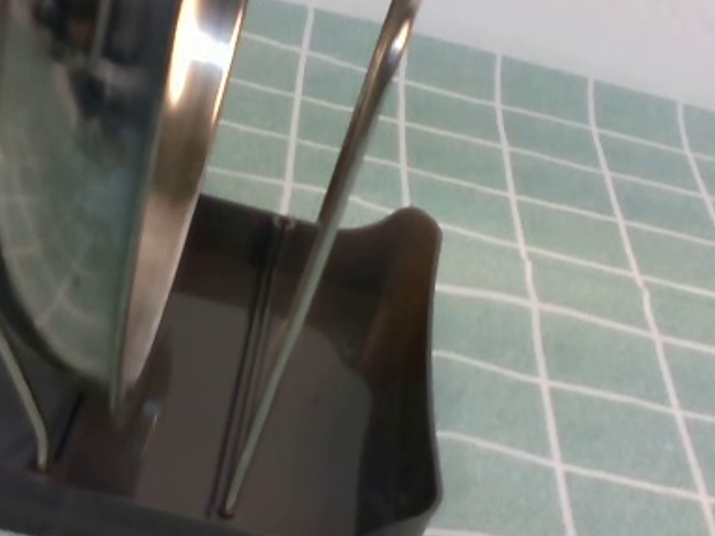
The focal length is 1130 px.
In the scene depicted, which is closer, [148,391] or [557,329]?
[148,391]

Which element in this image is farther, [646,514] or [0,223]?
[646,514]

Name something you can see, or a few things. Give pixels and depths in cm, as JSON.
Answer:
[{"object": "lid", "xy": [112, 114], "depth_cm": 19.2}]

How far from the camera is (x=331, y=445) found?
0.347 metres

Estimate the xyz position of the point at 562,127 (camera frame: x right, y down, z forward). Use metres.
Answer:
(0.099, -0.067, 0.560)

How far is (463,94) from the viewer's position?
55.9cm

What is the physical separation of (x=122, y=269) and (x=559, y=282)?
270 mm

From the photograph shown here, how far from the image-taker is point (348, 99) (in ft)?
1.719

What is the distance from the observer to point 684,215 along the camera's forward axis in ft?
1.717

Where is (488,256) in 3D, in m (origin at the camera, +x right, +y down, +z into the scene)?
(0.052, -0.004, 0.453)

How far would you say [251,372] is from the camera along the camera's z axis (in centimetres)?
36.3

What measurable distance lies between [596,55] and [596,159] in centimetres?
8.5

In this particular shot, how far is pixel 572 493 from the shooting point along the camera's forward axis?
35.9 centimetres

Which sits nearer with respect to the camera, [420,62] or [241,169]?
[241,169]

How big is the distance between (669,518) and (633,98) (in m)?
0.300

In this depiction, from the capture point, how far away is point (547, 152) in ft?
1.761

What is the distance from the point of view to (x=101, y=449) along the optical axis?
32.1cm

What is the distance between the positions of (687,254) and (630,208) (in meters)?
0.035
